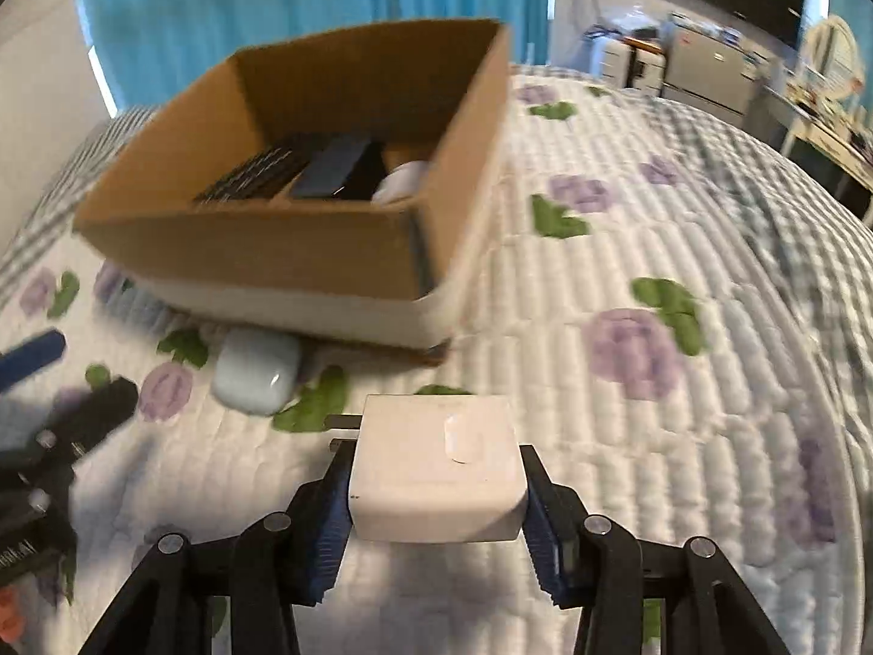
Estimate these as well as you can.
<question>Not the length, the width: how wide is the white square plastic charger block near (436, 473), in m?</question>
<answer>About 0.047 m across.</answer>
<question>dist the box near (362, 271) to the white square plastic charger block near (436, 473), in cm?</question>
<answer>Roughly 7.1 cm in a straight line.</answer>
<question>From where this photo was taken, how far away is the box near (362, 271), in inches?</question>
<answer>Maybe 4.9 in.</answer>
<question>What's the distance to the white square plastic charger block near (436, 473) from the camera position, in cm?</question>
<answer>The depth is 9.6 cm.</answer>
